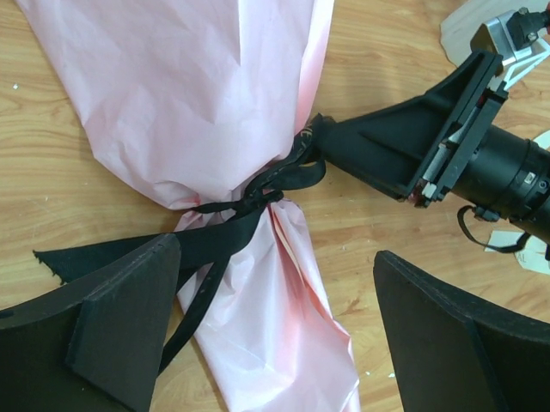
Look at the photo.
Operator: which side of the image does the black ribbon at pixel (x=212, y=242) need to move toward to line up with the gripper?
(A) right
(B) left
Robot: A
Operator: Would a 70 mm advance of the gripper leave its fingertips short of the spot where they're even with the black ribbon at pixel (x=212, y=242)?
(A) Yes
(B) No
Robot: B
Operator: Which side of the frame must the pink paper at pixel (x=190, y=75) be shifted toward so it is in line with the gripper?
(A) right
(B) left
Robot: A
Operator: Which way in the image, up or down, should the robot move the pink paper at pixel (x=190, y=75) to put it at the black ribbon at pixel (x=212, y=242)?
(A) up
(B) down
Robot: B
